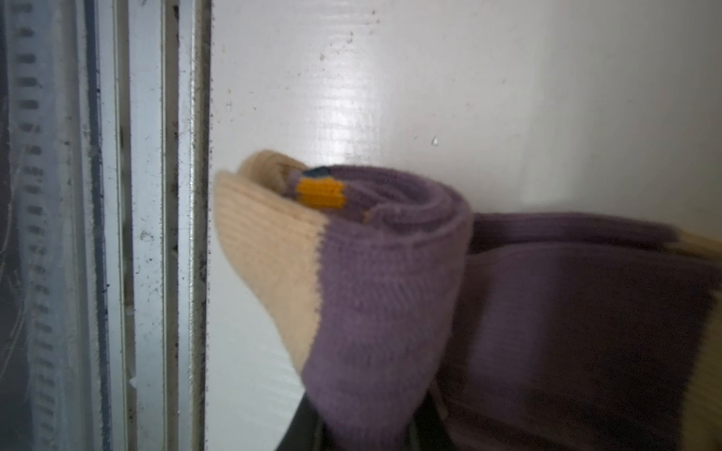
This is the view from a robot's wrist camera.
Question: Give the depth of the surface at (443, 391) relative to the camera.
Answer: Depth: 9.6 cm.

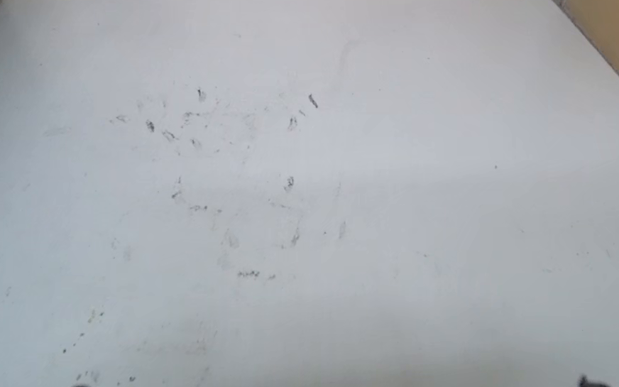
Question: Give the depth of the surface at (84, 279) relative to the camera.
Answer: Depth: 21.7 cm.

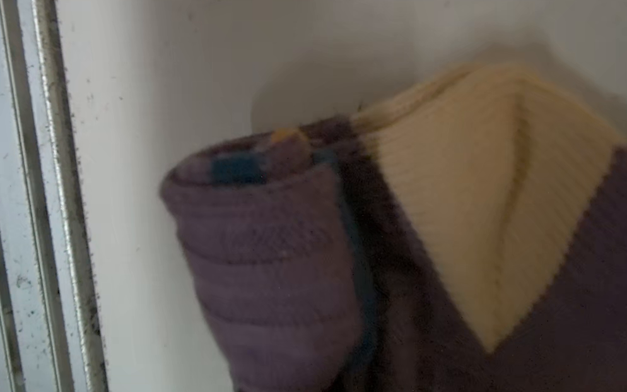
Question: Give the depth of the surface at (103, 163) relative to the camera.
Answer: Depth: 13.4 cm.

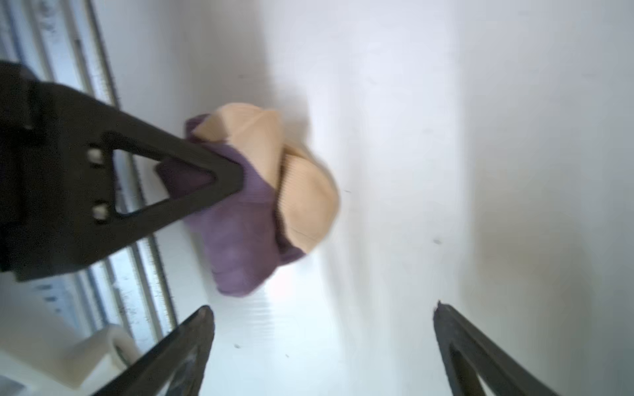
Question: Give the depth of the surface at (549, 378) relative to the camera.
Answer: Depth: 17.1 cm.

